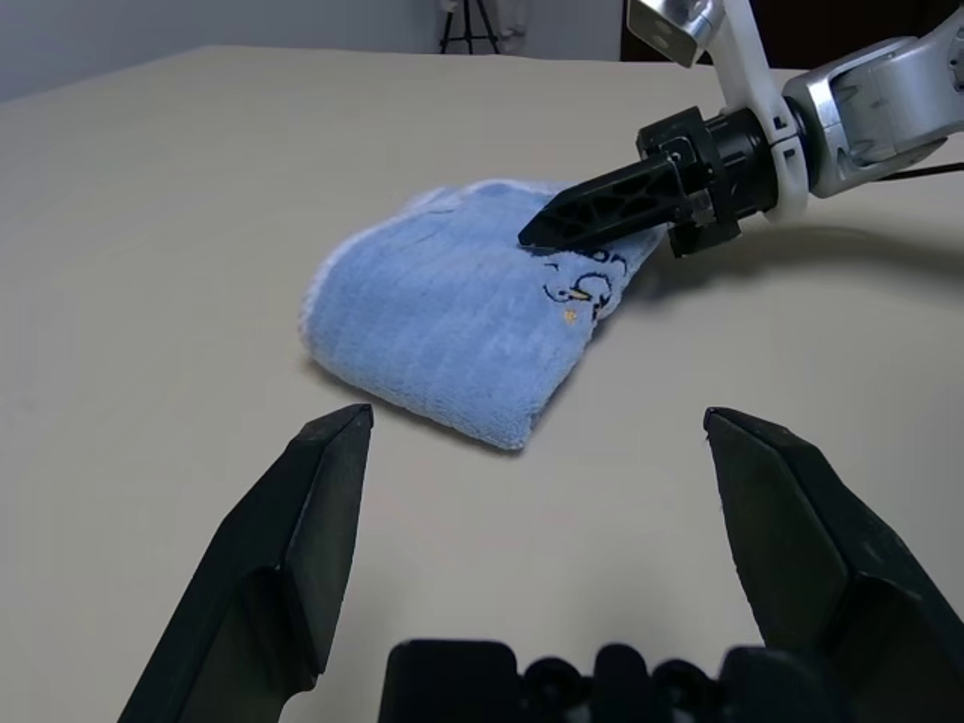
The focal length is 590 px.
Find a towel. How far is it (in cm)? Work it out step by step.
Position in the image: (460, 324)
Opposite edges: (350, 238), (587, 342)
Span in the image = sqrt((587 - 350)**2 + (342 - 238)**2) = 259 px
Actual span ~ 12.0 cm
Depth = focal length * actual span / span in the image = 590 * 12.0 / 259 = 27.3 cm
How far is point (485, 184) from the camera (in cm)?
33.2
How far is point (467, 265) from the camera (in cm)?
27.4
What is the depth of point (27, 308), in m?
0.352
